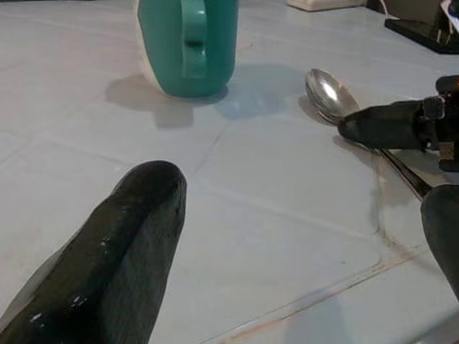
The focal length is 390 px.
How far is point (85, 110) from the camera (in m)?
0.288
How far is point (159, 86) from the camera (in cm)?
31.2
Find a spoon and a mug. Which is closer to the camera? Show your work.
Spoon: at (329, 92), depth ≈ 32.0 cm
Mug: at (187, 27), depth ≈ 26.1 cm
Comparison: 26.1 < 32.0
Answer: mug
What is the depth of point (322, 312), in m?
0.166
